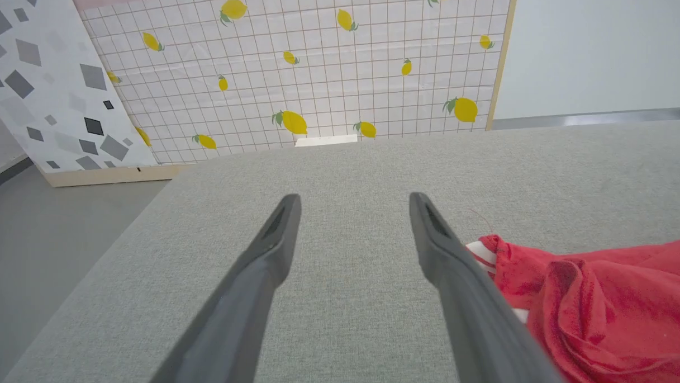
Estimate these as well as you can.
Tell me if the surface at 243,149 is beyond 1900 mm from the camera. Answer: no
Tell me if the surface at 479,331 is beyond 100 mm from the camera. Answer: no
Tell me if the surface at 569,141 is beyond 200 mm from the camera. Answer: yes
